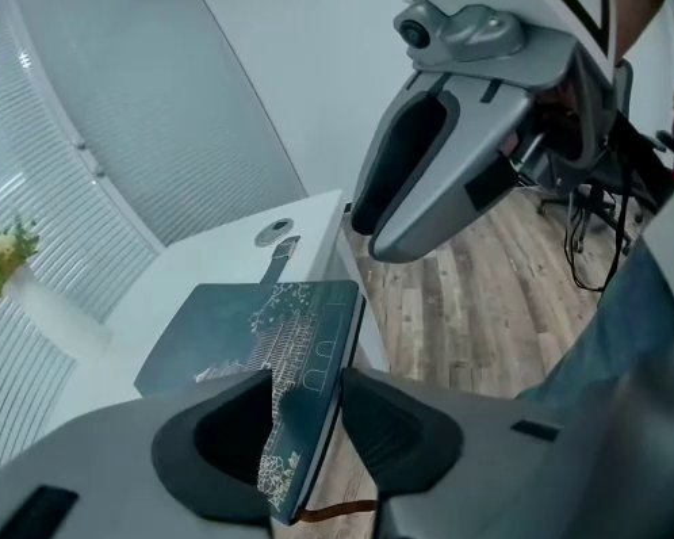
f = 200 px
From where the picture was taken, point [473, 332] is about 751 mm away.
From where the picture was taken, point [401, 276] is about 1073 mm away.
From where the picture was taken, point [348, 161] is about 1347 mm away.
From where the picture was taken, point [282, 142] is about 1210 mm away.
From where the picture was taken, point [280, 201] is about 1150 mm away.
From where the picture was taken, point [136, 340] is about 214 mm away.
